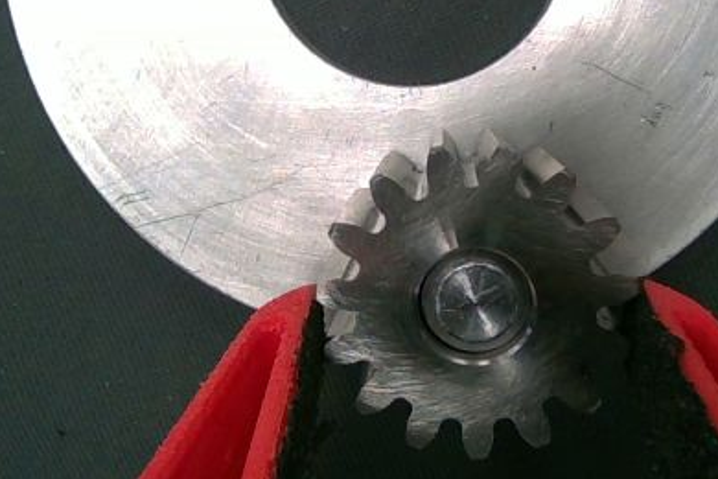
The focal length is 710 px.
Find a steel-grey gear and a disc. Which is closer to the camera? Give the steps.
Steel-grey gear: at (479, 304), depth ≈ 8.6 cm
Disc: at (700, 37), depth ≈ 11.2 cm
Comparison: 8.6 < 11.2
Answer: steel-grey gear
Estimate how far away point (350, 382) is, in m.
0.12
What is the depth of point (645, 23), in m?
0.11
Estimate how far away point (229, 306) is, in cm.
12.5
